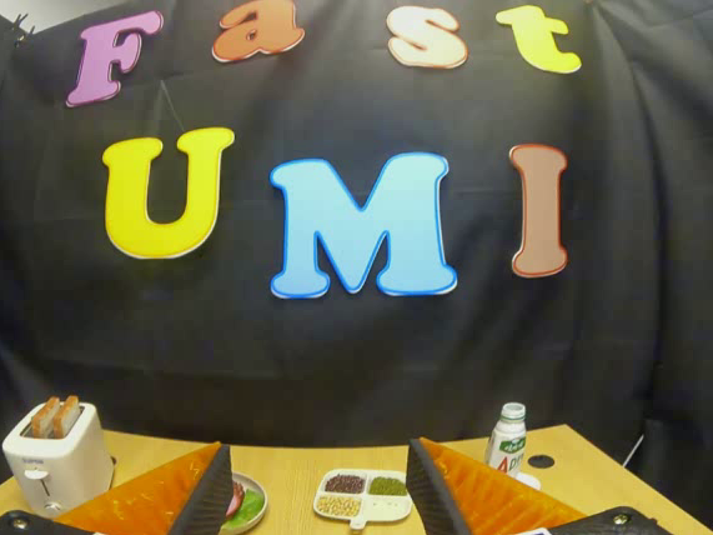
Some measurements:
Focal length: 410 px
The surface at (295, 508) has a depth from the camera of 0.554 m.
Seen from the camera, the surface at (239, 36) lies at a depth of 0.825 m.
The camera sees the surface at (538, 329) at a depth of 0.884 m.
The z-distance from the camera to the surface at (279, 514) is 0.533 m.
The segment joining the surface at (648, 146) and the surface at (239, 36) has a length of 1.130 m.
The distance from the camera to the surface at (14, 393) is 0.753 m.
